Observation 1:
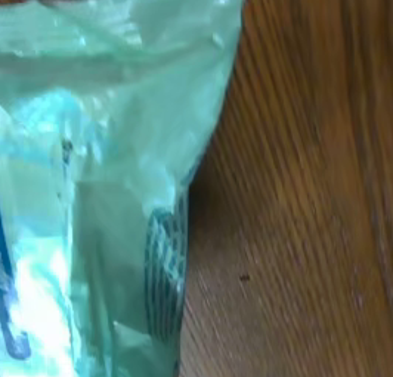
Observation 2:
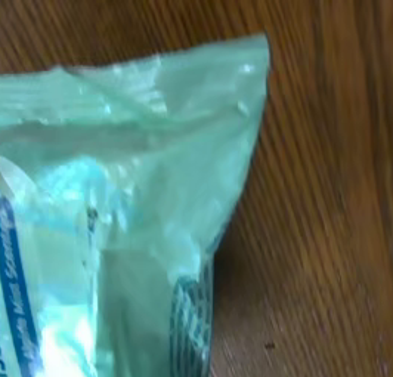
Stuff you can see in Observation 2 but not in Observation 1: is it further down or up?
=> up
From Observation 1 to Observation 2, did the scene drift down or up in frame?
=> down
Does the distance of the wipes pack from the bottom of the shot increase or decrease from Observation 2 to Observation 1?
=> increase
